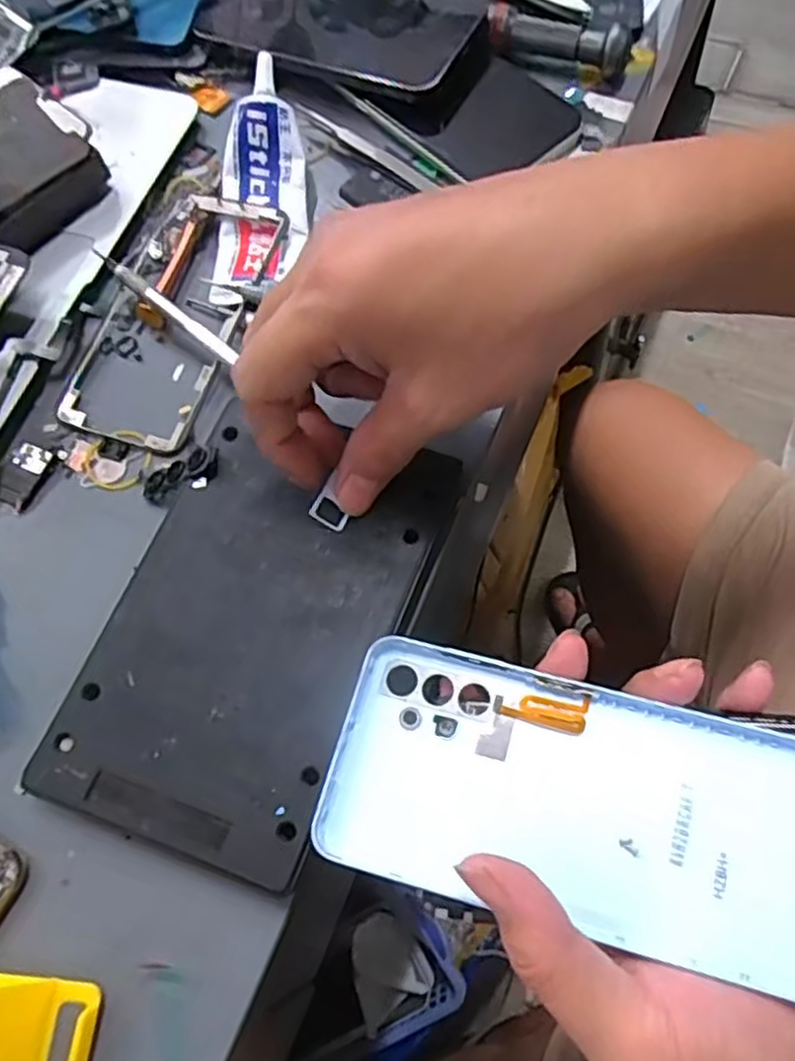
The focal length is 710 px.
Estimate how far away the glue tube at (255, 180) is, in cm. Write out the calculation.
Edge pixels: (263, 50), (243, 285)
Actual size ≈ 11.9 cm
Apparent size = √((263 − 243)² + (285 − 50)²) = 236 px
Distance from the camera = focal length × actual size / apparent size = 710 × 11.9 / 236 = 35.8 cm
